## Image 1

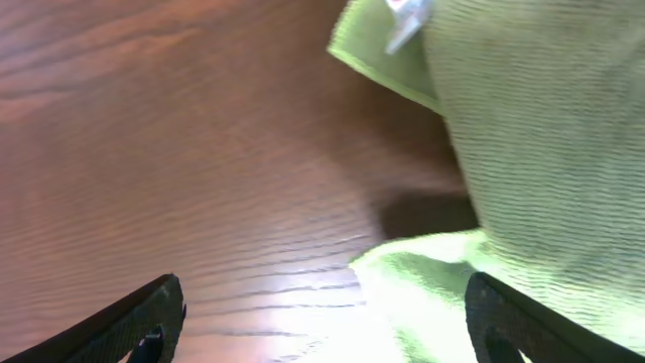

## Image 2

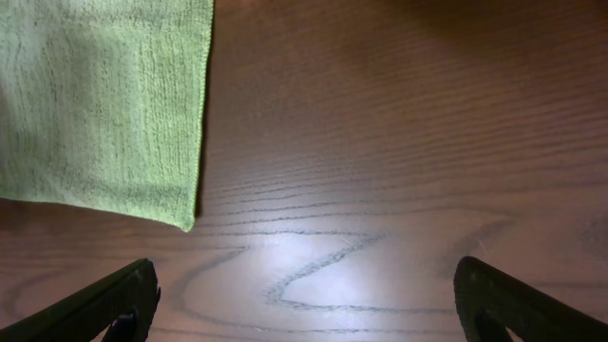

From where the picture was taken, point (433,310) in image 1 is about 0.139 metres away.
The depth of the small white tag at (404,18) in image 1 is 0.131 metres.
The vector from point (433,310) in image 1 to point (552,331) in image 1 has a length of 0.082 metres.
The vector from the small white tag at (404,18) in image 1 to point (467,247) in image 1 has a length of 0.097 metres.
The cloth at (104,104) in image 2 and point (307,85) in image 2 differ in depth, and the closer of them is point (307,85) in image 2.
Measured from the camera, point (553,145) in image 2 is 0.190 metres away.
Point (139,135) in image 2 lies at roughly 0.250 metres from the camera.
